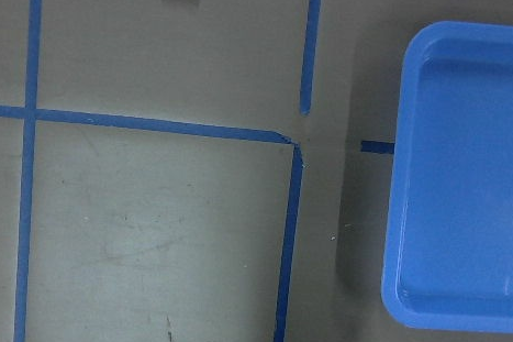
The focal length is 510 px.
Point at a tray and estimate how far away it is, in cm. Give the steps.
Pixel: (505, 177)
Edges: (493, 331), (508, 27)
Size in pixels = sqrt((508 - 493)^2 + (331 - 27)^2) = 304 px
Real size ≈ 26.3 cm
Depth = focal length * real size / size in pixels = 510 * 26.3 / 304 = 44.1 cm
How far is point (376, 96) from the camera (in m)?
0.46
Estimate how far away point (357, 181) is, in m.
0.47
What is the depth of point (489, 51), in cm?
44.2
